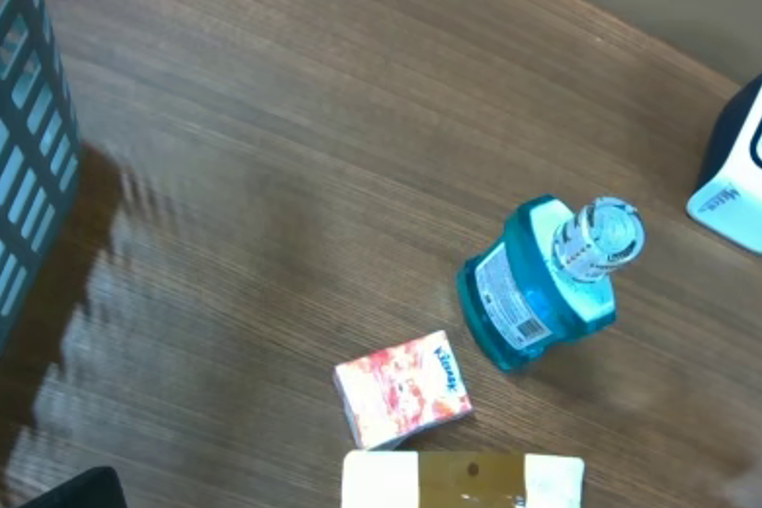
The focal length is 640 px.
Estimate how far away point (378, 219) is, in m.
0.44
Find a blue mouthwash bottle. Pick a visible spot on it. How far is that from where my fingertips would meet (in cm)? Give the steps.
Where the fingertips would meet: pixel (442, 501), depth ~ 9.5 cm
Blue mouthwash bottle: pixel (532, 284), depth ~ 32.2 cm
Forward = object depth - fingertip depth = 32.2 - 9.5 = 22.7 cm
Right of the fingertips ~ 4.3 cm
Down from the fingertips ~ -3.0 cm
Total distance = sqrt(forward**2 + right**2 + down**2) = sqrt(22.7**2 + 4.3**2 + (-3.0)**2) = 23.3 cm
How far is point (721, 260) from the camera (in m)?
0.51
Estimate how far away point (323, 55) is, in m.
0.47
